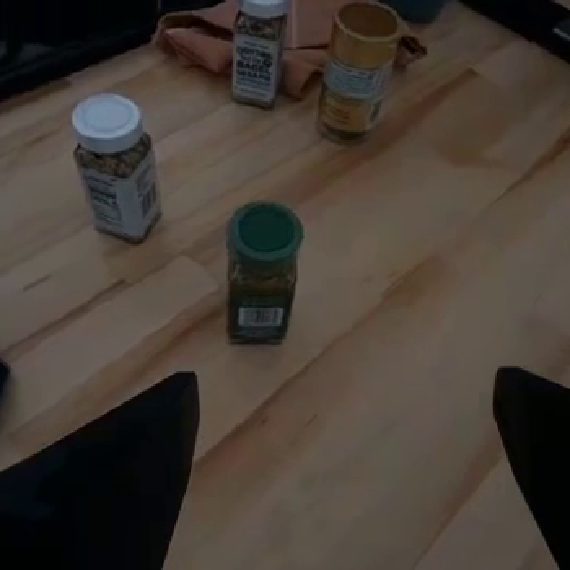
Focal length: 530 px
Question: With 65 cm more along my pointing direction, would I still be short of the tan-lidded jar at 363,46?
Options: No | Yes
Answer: No

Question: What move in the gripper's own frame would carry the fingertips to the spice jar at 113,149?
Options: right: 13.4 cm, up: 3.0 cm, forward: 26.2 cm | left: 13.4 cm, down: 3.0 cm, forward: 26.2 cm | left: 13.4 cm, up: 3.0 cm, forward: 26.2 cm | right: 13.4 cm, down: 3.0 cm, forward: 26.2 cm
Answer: left: 13.4 cm, up: 3.0 cm, forward: 26.2 cm

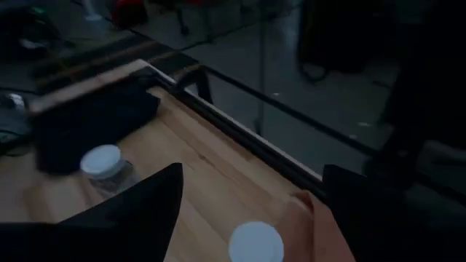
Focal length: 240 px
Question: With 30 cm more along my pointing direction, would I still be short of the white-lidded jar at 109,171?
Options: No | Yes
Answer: No

